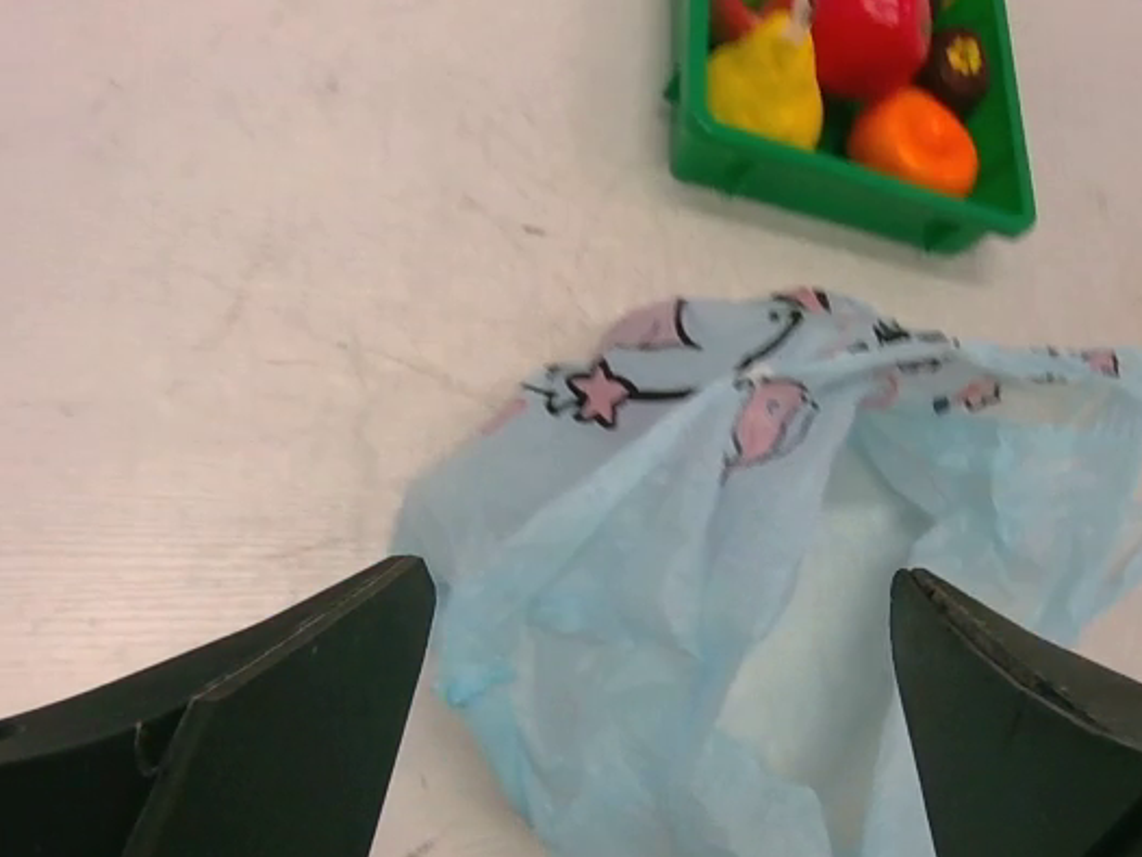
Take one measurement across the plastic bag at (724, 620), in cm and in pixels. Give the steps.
Physical size ≈ 24.3 cm
Edge pixels: (542, 839), (957, 342)
Apparent size = √((957 - 542)² + (839 - 342)²) = 647 px
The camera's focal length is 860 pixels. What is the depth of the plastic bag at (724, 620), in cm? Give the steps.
Distance = focal length × physical size / apparent size = 860 × 24.3 / 647 = 32.3 cm
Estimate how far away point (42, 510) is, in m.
0.337
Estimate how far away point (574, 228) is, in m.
0.474
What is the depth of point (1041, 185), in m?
0.656
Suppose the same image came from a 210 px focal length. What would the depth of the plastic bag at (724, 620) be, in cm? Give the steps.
Distance = focal length × physical size / apparent size = 210 × 24.3 / 647 = 7.9 cm
